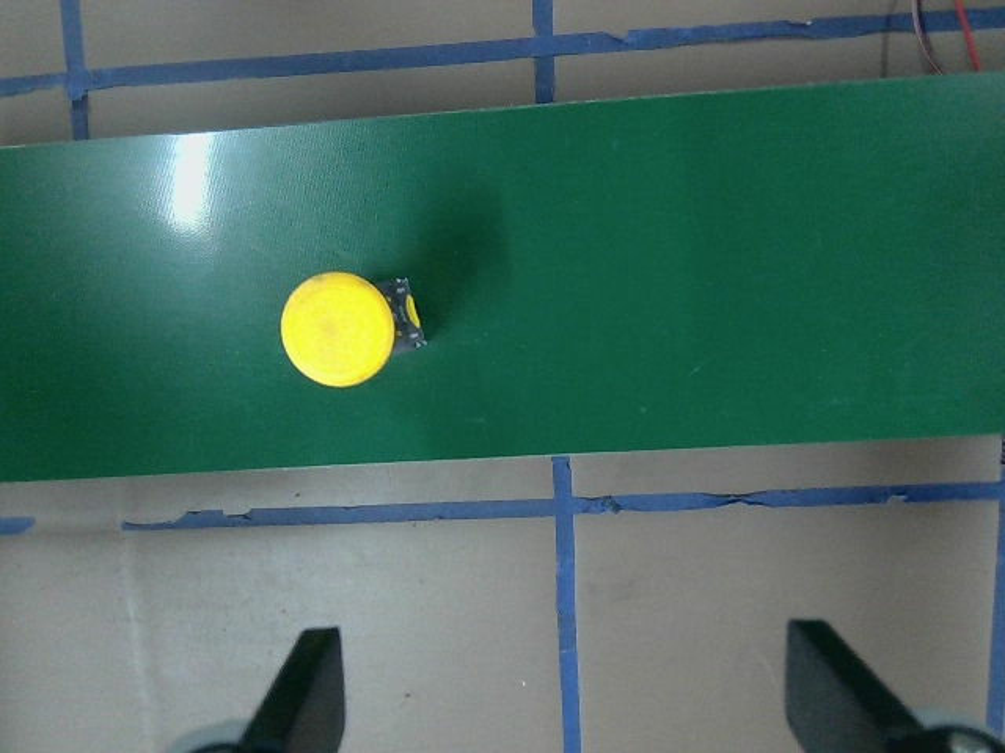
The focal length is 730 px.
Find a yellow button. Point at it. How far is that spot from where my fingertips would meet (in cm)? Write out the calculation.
Where the fingertips would meet: at (559, 639), depth ≈ 16.0 cm
Yellow button: at (336, 325), depth ≈ 25.5 cm
Ahead = object depth - fingertip depth = 25.5 - 16.0 = 9.5 cm
Right of the fingertips ≈ -7.1 cm
Down from the fingertips ≈ -7.6 cm
Total distance = sqrt(ahead^2 + right^2 + down^2) = sqrt(9.5^2 + (-7.1)^2 + (-7.6)^2) = 14.1 cm
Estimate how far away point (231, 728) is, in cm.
43.4
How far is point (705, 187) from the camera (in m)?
0.305
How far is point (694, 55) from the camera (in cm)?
36.1
